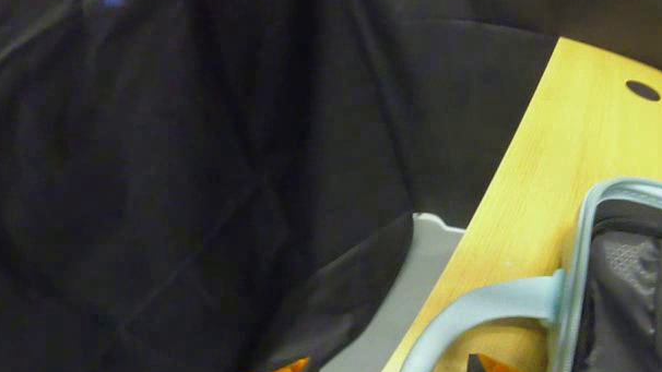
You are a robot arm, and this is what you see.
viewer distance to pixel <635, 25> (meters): 0.32
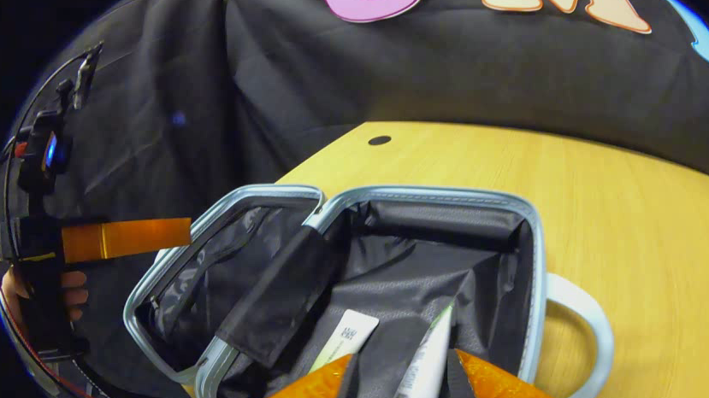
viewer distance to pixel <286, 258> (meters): 0.26
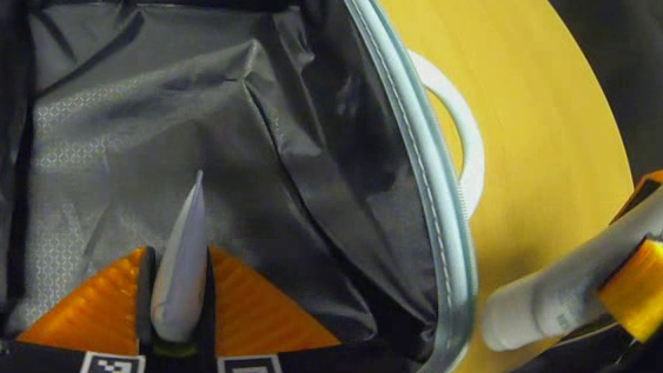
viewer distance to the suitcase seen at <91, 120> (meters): 0.17
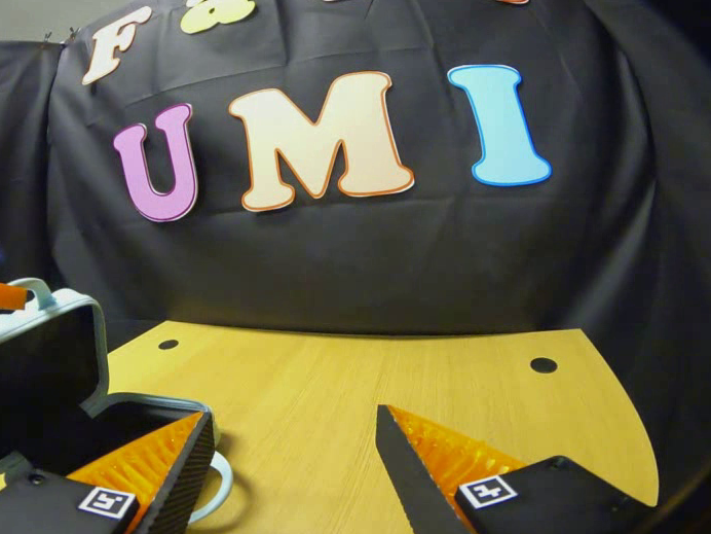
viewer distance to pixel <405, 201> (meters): 0.65
